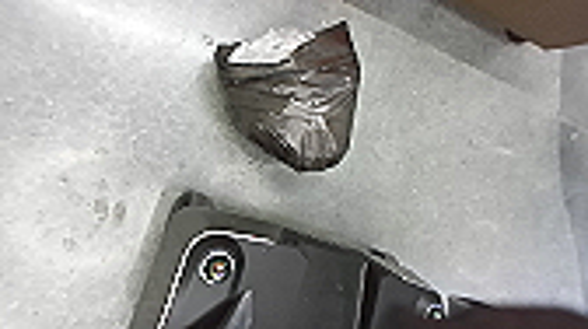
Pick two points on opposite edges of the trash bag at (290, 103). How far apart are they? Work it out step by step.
True size: about 25.8 cm
Endpoints: (234, 115), (354, 91)
Size in pixels = sqrt((354 - 234)^2 + (115 - 91)^2) = 122 px
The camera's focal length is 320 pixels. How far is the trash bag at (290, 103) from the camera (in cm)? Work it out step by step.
Distance from the camera = focal length * true size / size in pixels = 320 * 25.8 / 122 = 67.7 cm
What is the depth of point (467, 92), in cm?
119.1
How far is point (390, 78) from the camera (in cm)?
102.7
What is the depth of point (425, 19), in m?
1.07
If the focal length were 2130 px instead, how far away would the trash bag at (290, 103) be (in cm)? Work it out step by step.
Distance from the camera = focal length * true size / size in pixels = 2130 * 25.8 / 122 = 450.4 cm
